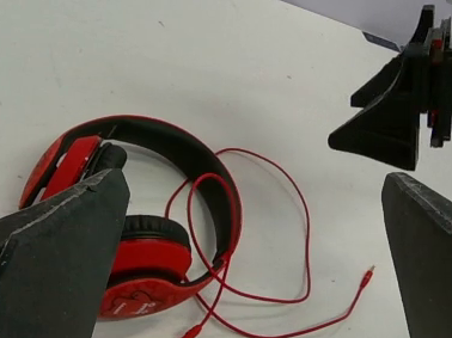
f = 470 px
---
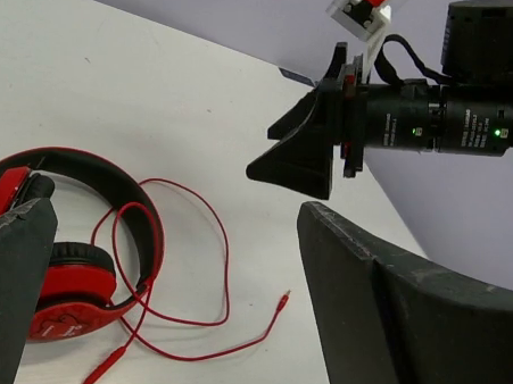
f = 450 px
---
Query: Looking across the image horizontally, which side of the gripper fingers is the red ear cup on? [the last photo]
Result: left
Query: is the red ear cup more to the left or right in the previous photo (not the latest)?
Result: left
